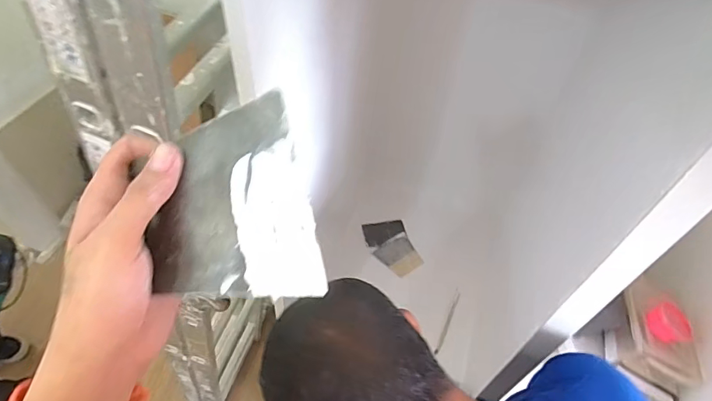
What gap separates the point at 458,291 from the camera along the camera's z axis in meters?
1.090

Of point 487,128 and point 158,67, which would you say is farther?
point 487,128

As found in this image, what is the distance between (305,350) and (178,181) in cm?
23.9

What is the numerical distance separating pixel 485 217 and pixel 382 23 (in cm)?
49.0

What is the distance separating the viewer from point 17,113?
167.4cm

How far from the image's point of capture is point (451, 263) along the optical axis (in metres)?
1.106

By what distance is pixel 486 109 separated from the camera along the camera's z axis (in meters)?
0.966

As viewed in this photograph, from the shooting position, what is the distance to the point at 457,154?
104.8 cm

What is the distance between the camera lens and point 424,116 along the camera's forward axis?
1.051m

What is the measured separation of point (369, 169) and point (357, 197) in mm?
83

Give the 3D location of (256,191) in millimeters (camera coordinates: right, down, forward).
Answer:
(-53, -5, 238)

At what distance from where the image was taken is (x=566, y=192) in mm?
889

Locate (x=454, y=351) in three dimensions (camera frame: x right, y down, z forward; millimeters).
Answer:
(221, 338, 1006)

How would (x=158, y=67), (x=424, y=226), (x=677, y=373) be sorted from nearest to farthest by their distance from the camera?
1. (x=158, y=67)
2. (x=677, y=373)
3. (x=424, y=226)

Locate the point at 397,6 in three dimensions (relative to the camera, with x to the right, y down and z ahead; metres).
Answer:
(0.087, -0.403, 0.937)

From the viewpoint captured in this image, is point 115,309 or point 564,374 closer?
point 115,309

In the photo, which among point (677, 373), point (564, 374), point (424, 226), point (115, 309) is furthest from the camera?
point (424, 226)

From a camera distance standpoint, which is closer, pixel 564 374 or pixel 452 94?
pixel 564 374

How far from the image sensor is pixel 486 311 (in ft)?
3.425

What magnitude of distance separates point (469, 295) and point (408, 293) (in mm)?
147

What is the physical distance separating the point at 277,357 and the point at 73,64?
1.171ft

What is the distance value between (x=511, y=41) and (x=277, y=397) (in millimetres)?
760

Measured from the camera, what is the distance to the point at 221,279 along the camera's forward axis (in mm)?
235
